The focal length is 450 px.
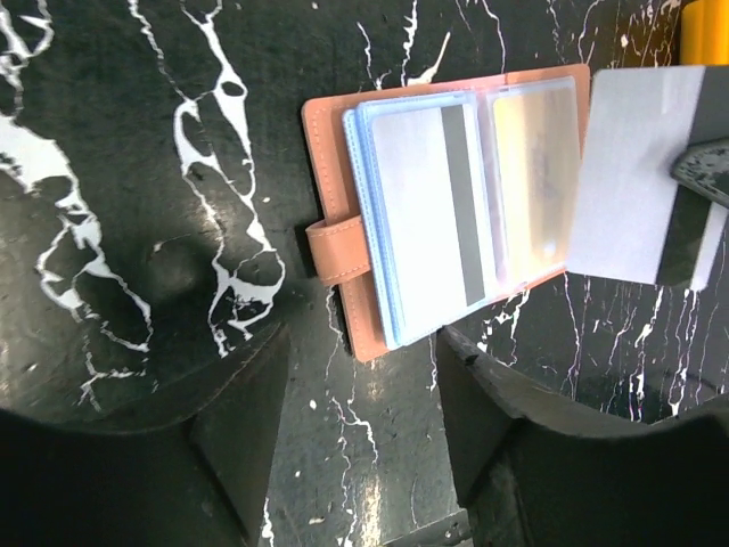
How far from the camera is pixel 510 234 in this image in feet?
0.69

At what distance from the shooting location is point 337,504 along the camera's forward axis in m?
0.20

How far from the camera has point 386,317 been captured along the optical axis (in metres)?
0.17

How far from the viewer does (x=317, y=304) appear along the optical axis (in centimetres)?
17.5

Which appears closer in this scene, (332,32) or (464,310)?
(332,32)

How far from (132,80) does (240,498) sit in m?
0.12

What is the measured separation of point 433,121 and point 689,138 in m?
0.10

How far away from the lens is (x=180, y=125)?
0.459ft

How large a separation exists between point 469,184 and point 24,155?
0.507 feet

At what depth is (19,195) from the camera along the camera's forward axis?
0.12 metres

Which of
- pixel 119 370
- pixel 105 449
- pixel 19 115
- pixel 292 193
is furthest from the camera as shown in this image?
pixel 292 193

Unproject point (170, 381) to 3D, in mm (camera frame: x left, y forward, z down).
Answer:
(67, 150, 35)

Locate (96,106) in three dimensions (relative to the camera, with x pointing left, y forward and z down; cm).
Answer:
(7.9, 12.8, -5.0)

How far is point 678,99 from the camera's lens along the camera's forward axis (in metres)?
0.16

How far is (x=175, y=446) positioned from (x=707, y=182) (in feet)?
0.63

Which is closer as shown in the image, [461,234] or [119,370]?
[119,370]

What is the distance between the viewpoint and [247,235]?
156 mm
